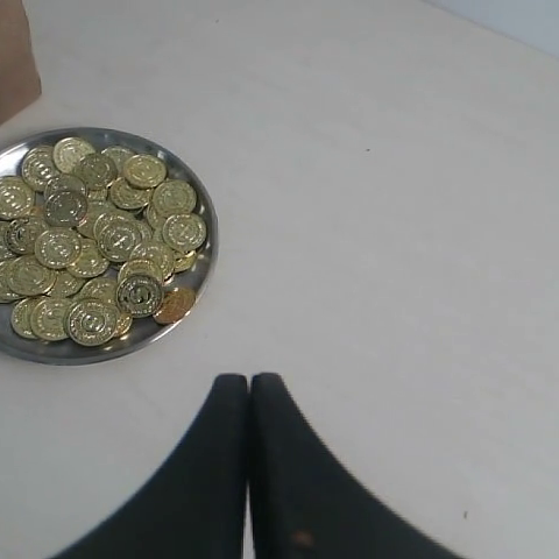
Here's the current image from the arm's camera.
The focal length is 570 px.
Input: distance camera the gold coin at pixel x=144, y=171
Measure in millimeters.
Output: That's 463 mm.
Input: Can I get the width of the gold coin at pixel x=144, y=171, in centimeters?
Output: Probably around 3.4 cm.
